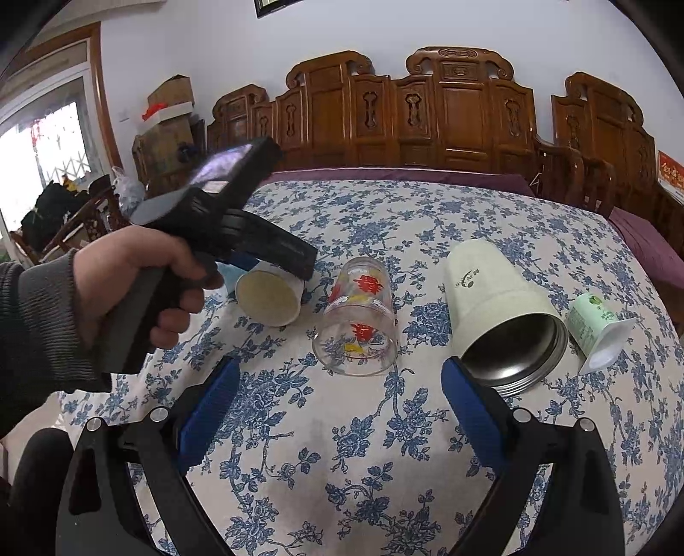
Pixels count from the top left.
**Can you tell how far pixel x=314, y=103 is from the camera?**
Roughly 1194 millimeters.

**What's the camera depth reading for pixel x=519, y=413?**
Roughly 67 millimeters.

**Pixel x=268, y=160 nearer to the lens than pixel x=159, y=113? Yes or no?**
Yes.

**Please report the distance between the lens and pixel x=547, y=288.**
Roughly 257 millimeters.

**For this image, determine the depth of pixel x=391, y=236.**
Roughly 398 millimeters.

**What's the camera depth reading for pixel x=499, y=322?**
Roughly 134 millimeters.

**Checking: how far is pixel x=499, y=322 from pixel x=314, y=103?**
Roughly 1507 millimeters.

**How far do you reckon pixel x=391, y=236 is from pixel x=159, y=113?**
Roughly 1972 millimeters.

